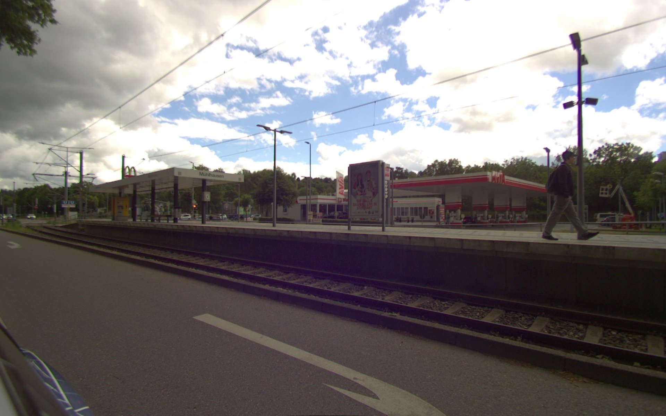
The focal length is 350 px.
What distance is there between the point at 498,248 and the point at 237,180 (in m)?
15.8

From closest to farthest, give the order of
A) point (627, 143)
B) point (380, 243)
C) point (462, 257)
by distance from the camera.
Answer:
point (462, 257) < point (380, 243) < point (627, 143)

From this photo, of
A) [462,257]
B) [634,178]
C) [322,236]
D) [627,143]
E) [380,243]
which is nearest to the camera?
[462,257]

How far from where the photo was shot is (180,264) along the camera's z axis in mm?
10747

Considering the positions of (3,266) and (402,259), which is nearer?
(402,259)

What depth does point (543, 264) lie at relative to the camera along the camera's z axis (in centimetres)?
663

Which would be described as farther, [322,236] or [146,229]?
[146,229]

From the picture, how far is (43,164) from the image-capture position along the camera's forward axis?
99.8ft

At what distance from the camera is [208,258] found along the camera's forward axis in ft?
40.9

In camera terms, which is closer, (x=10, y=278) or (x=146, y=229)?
(x=10, y=278)

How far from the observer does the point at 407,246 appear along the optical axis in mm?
7913

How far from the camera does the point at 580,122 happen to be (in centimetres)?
770

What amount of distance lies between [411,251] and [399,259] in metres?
0.40

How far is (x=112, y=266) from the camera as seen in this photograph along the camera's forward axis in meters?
9.64

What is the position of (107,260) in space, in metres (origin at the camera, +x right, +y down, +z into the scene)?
(-6.89, 1.64, 10.83)

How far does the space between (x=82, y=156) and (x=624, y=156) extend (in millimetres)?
94599

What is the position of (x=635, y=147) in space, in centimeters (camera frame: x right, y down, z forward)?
(6293, -1180, 7066)

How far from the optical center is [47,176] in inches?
2068

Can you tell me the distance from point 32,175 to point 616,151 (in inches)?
4175

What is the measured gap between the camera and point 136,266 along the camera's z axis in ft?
31.3

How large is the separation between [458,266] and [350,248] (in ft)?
10.1

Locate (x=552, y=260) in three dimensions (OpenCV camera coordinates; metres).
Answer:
(3.98, 0.92, 6.12)

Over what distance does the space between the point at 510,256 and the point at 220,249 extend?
1142cm
